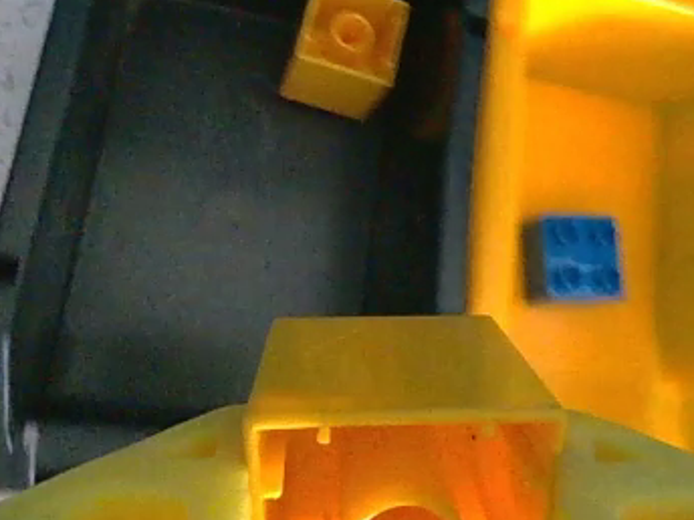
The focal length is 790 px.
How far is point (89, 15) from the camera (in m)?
0.205
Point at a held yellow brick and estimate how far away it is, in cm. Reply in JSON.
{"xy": [404, 460], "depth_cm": 9.2}
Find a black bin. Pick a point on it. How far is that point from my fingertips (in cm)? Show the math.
Where the fingertips would meet: at (403, 454), depth ≈ 9.3 cm
Black bin: at (33, 269), depth ≈ 19.3 cm
Forward = object depth - fingertip depth = 19.3 - 9.3 = 10.0 cm
Right of the fingertips ≈ -9.0 cm
Down from the fingertips ≈ -0.9 cm
Distance = sqrt(forward^2 + right^2 + down^2) = sqrt(10.0^2 + (-9.0)^2 + (-0.9)^2) = 13.5 cm
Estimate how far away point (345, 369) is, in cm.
9.6
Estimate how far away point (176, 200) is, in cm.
27.1
